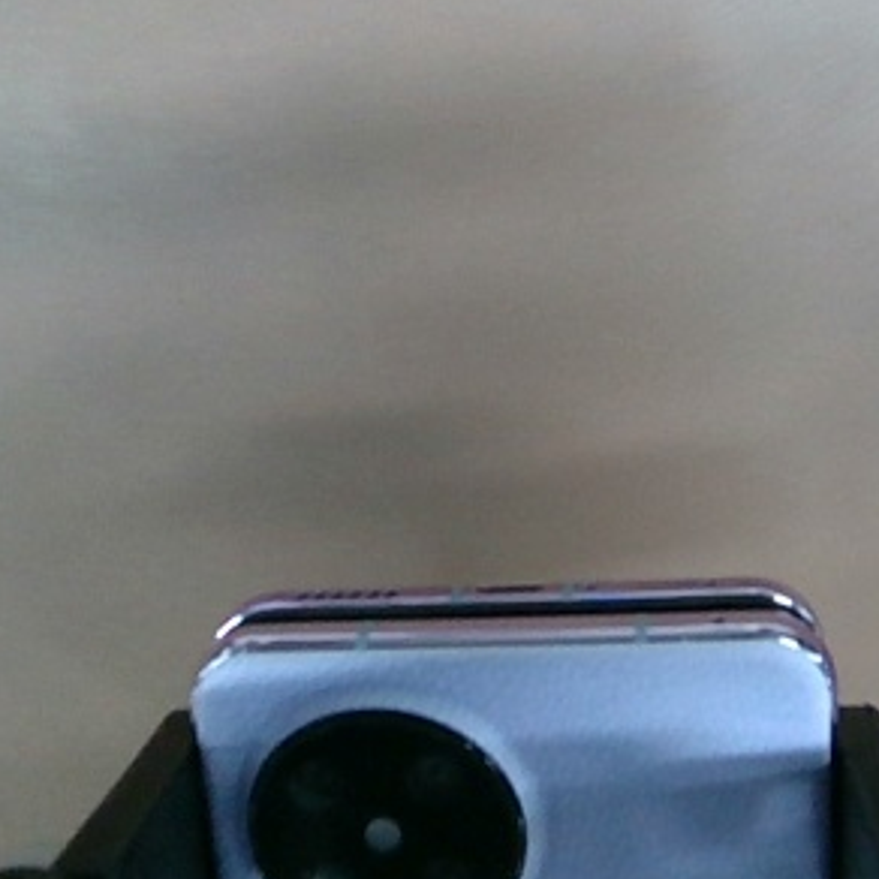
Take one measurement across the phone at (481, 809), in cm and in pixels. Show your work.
Actual size ≈ 7.6 cm
Opposite edges: (212, 809), (826, 809)
Size in pixels = 826 - 212 = 614 px
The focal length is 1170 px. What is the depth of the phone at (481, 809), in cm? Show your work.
Distance = focal length · actual size / size in pixels = 1170 · 7.6 / 614 = 14.5 cm
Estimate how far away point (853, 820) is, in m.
0.131
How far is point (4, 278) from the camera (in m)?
0.297
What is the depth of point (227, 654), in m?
0.142
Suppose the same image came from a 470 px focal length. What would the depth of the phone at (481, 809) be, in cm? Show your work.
Distance = focal length · actual size / size in pixels = 470 · 7.6 / 614 = 5.8 cm
